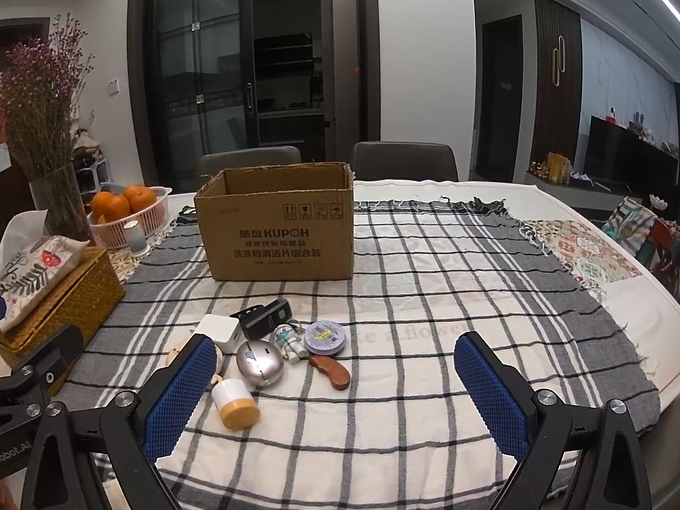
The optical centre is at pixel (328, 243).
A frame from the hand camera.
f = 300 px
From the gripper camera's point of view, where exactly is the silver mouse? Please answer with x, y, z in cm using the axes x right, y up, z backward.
(-7.9, -11.9, -29.1)

